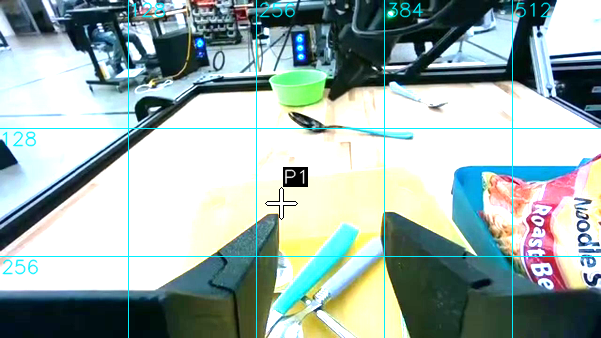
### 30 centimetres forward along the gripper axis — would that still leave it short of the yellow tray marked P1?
No

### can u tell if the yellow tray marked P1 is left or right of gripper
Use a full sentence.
In this image, the yellow tray marked P1 sits on the gripper's left.

